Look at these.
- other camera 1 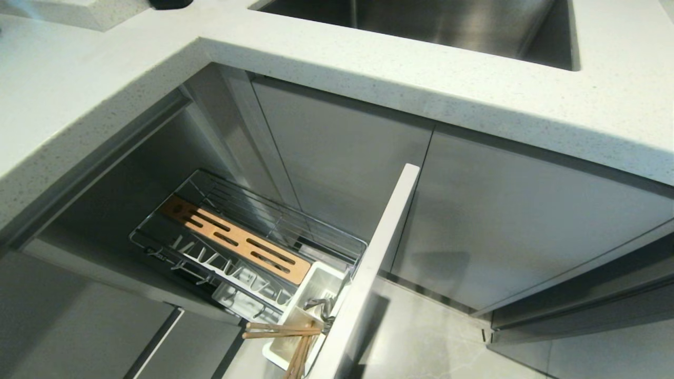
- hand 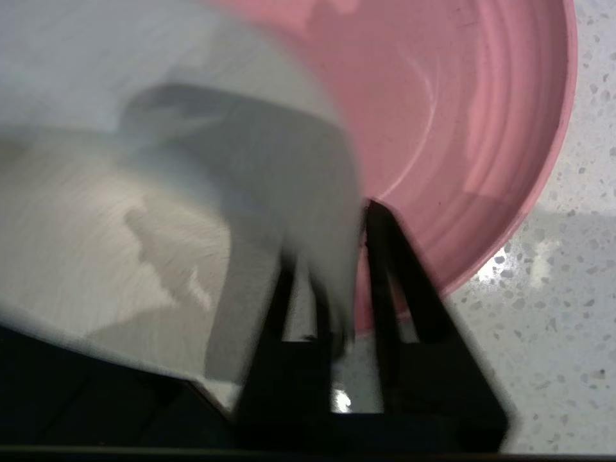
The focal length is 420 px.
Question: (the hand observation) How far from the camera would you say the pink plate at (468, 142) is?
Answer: 0.151 m.

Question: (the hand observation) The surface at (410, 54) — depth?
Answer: 0.157 m.

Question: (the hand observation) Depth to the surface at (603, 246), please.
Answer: 0.150 m.

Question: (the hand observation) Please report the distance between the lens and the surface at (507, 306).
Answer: 0.155 m.

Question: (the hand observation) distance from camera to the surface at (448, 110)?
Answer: 0.154 m.

